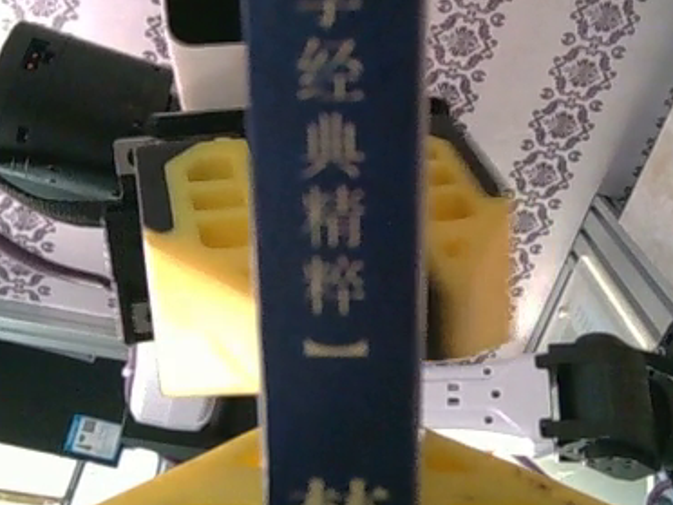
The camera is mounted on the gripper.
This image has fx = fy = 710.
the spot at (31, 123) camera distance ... 23.9 centimeters
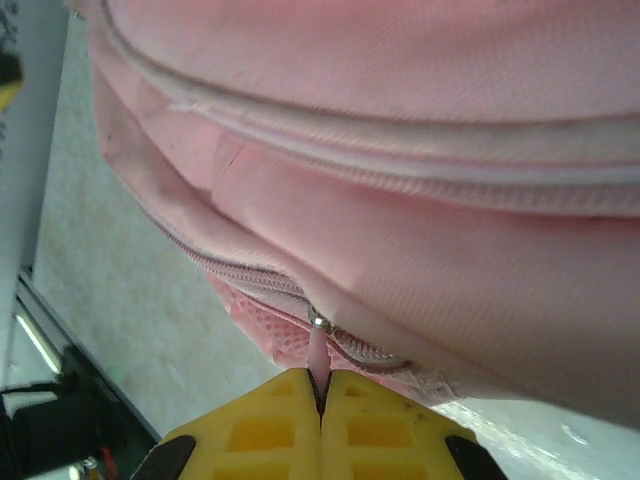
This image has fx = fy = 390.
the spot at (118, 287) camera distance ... 36.4 centimeters
